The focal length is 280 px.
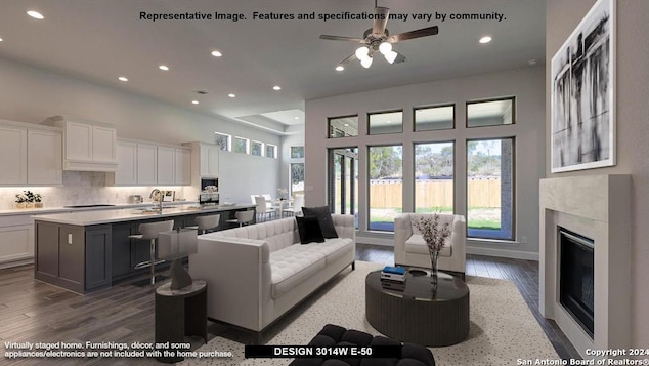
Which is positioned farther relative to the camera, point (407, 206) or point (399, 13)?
point (407, 206)

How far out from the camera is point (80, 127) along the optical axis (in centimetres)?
526

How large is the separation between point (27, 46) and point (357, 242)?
683 centimetres

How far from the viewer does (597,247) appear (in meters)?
1.86

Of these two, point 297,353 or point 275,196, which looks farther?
point 275,196

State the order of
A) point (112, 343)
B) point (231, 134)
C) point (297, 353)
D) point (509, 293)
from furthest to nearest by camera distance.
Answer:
point (231, 134), point (509, 293), point (112, 343), point (297, 353)

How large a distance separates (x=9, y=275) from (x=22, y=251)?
580mm

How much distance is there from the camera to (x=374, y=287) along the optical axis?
8.46 feet

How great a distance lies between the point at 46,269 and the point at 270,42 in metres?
4.41

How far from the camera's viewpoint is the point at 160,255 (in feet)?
6.95

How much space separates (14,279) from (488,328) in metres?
6.03

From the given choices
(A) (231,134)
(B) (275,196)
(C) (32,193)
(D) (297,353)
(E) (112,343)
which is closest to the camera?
(D) (297,353)

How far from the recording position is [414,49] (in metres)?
4.33

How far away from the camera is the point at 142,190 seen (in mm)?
6853

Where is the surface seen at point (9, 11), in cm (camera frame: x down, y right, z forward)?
(-211, -388, 338)

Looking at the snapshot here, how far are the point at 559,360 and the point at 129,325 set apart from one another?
3.68 meters

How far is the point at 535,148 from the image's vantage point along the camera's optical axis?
5015mm

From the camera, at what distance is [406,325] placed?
2302 mm

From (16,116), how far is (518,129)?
29.8 feet

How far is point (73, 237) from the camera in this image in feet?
11.2

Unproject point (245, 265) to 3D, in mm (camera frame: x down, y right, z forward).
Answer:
(686, -665, 2303)

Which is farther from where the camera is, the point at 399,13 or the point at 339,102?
the point at 339,102

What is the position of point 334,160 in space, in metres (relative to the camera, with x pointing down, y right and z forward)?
(-0.57, 0.24, 7.01)
